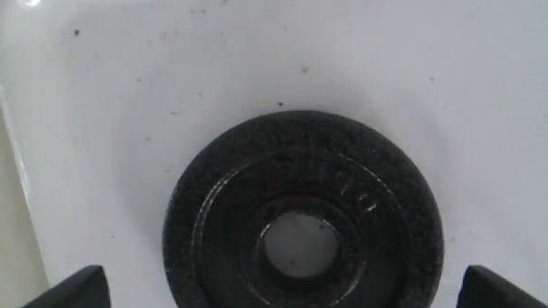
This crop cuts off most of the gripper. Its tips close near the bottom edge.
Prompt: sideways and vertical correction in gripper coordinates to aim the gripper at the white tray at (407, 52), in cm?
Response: Right by 3.9cm, then up by 5.9cm.

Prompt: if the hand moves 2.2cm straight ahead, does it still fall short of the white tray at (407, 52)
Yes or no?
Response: Yes.

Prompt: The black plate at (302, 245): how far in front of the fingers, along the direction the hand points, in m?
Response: Approximately 0.034m.

